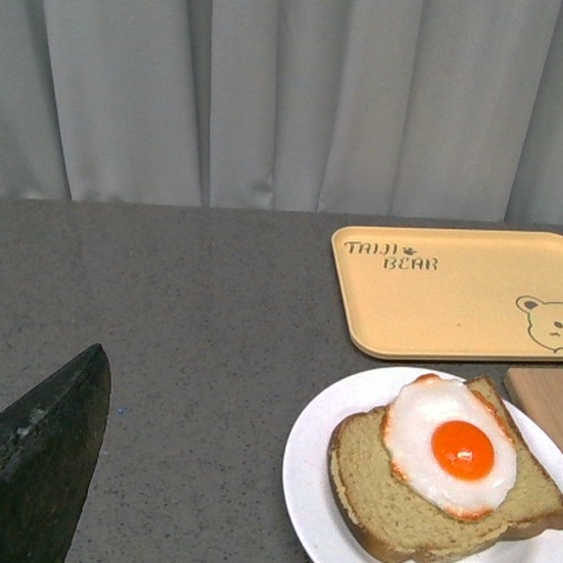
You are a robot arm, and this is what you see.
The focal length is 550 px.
Along the approach axis only, how far from the fingertips to the plate @ x=555, y=558? Round it. Answer in a sentence. That'd be 12 cm.
In the eye-in-hand camera, how far vertically is the plate @ x=555, y=558 from the gripper's approach line? Round it. Tell me briefly. 25 cm down in the tool frame.
Operator check: the plate @ x=555, y=558 left or right of TCP? Answer in a sentence. That's right.
